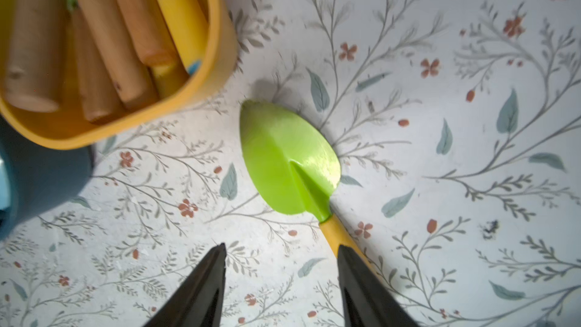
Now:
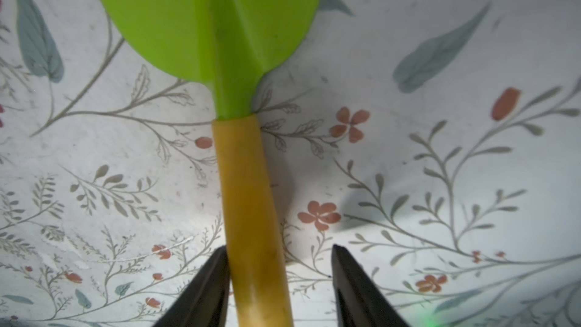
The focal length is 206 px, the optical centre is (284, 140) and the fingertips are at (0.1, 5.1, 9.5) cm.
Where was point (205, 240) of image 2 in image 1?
[280, 292]
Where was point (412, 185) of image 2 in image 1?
[397, 263]
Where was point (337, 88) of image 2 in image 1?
[357, 213]
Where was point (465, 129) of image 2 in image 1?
[417, 236]
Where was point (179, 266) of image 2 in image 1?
[259, 312]
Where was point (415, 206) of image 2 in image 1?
[401, 275]
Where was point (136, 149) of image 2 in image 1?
[257, 234]
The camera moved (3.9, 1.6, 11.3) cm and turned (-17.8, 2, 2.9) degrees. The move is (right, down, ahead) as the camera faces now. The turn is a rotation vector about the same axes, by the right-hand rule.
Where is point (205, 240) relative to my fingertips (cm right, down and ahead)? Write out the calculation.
Match in image 1: (280, 292)
Lens distortion: small
Without the rotation = (280, 292) rotated by (17.8, -2, -2.9) degrees = (279, 210)
Parallax in x = 279 − 205 = 74 px
Pixels from centre = 279 − 284 = -5 px
Depth = (focal length × move right − pixels from centre × move ahead) ÷ parallax = (206 × 3.9 − (-5) × 11.3) ÷ 74 = (803.4 − (-56.5)) ÷ 74 = 859.9 ÷ 74 = 11.6 cm
Right of the camera ≈ -4.5 cm
Down from the camera ≈ 5.2 cm
Offset = (right, down, depth) − fingertips = (-4.5, 5.2, 11.6) − (0.1, 5.1, 9.5) = (-4.6, 0.1, 2.1) cm
Between the fingers? no
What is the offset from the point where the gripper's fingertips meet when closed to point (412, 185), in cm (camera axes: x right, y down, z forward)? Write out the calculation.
Match in image 1: (397, 263)
Lens distortion: small, but non-square pixels can throw off triangulation
Depth ≈ 9.2 cm
Right of the camera ≈ 5.7 cm
Down from the camera ≈ 1.8 cm
Offset = (right, down, depth) − fingertips = (5.7, 1.8, 9.2) − (0.1, 5.1, 9.5) = (5.6, -3.3, -0.3) cm
Between the fingers? no
